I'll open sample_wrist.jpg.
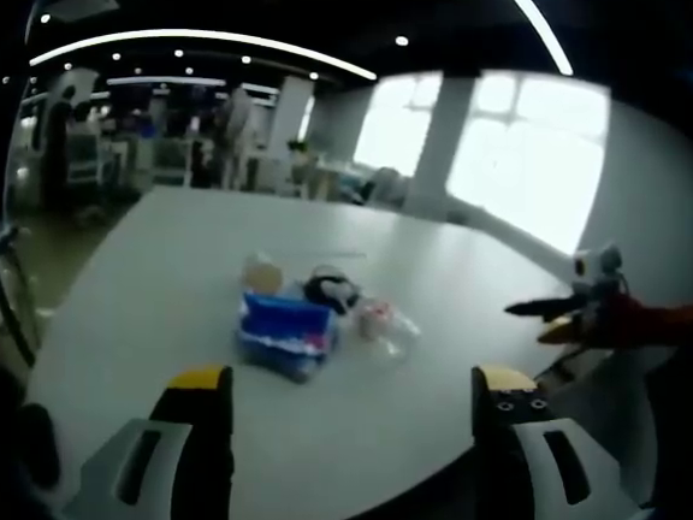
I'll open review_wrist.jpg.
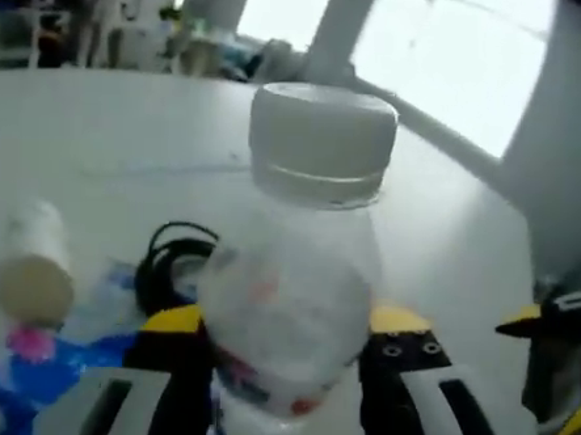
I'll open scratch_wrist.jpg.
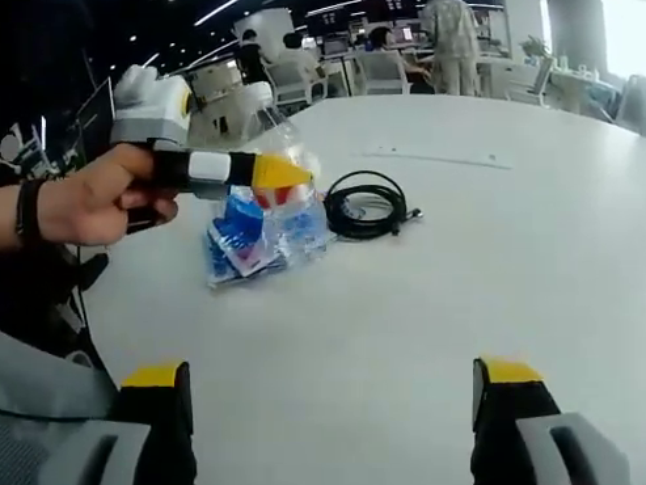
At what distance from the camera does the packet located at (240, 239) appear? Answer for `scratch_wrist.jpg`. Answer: Approx. 34.3 cm.
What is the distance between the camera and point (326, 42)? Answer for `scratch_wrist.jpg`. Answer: Approx. 294.1 cm.
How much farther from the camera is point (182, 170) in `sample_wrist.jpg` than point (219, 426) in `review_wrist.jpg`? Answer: 181.5 cm.
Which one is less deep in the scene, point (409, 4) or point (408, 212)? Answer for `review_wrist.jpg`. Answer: Point (408, 212).
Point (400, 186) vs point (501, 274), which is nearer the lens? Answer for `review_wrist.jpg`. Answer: Point (501, 274).
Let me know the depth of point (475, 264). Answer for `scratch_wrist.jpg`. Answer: Approx. 25.8 cm.
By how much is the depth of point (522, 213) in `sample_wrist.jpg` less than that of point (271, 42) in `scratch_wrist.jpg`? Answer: 66.5 cm.
